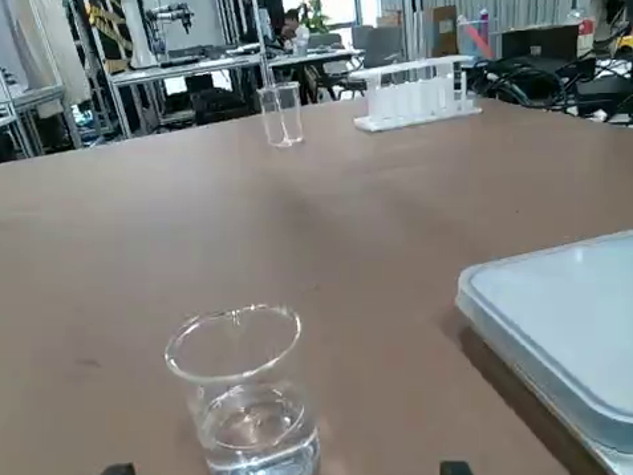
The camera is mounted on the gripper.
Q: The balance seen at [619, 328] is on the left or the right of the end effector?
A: right
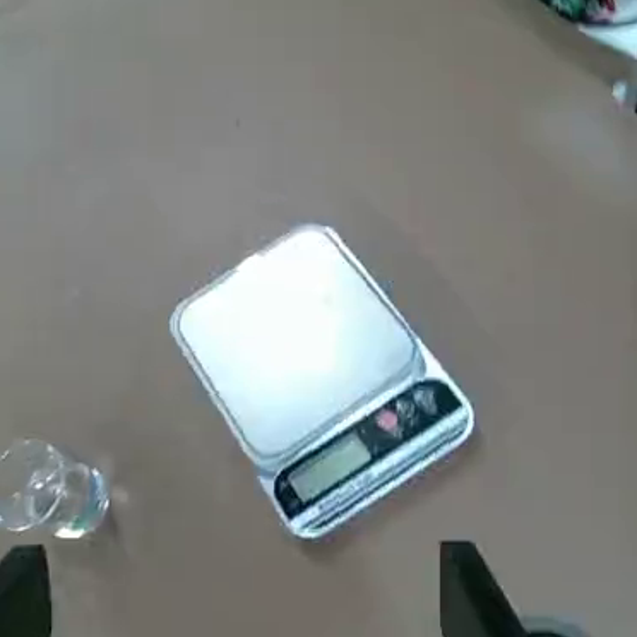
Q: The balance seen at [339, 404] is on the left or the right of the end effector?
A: right
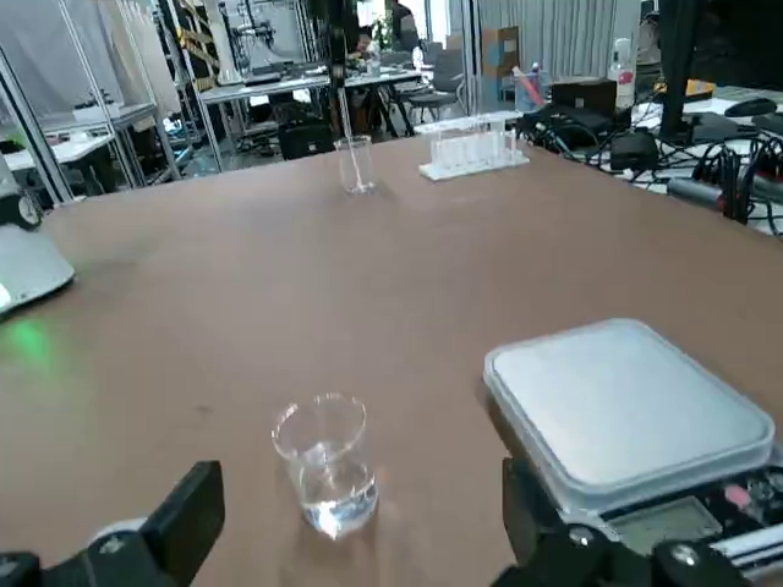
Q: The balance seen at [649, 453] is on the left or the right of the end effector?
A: right
